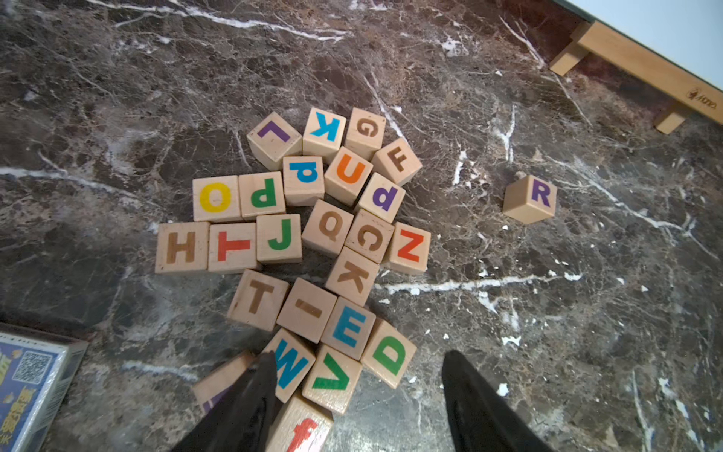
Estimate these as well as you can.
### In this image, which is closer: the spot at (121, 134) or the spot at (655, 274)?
The spot at (121, 134), it seems.

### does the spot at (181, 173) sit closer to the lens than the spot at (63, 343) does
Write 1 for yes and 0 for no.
0

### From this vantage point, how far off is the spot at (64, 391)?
The spot at (64, 391) sits about 15.4 cm away.

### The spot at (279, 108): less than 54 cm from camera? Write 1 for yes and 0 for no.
1

